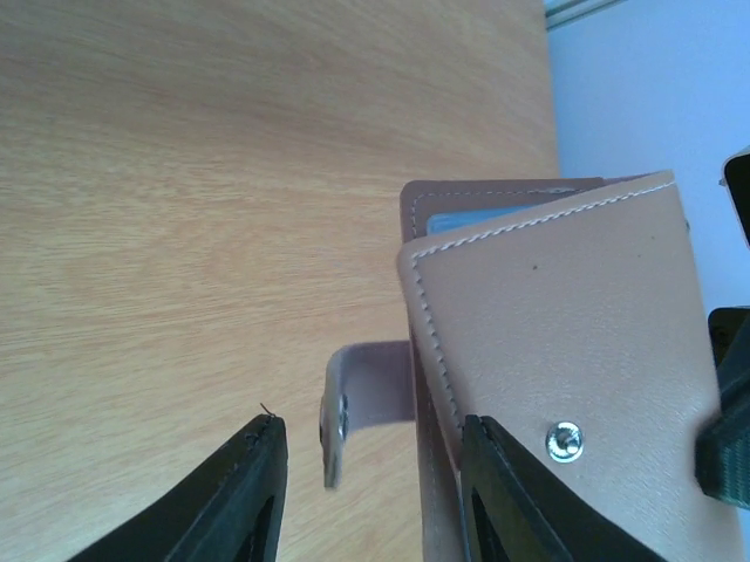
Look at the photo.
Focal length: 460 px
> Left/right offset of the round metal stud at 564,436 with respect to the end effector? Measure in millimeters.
right 41 millimeters
